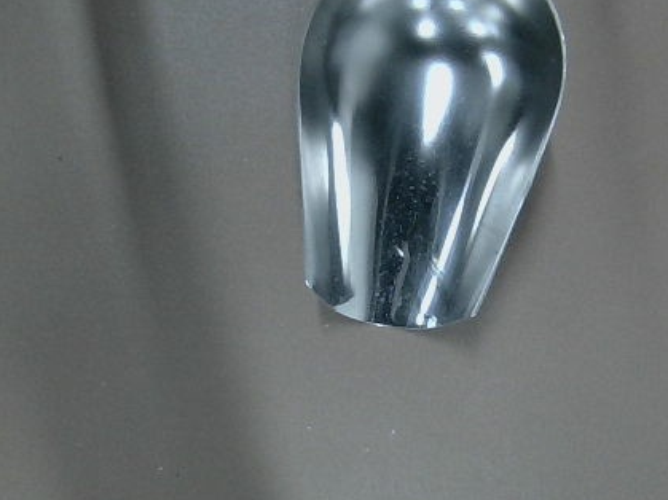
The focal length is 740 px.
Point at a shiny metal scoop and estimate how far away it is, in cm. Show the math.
Position in the image: (434, 67)
Opposite edges: (300, 136), (547, 136)
Span in pixels = 547 - 300 = 247 px
Real span: about 9.3 cm
Distance from the camera = focal length * real span / span in pixels = 740 * 9.3 / 247 = 27.9 cm
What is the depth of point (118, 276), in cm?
30.9
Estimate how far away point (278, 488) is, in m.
0.316
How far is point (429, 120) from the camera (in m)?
0.279
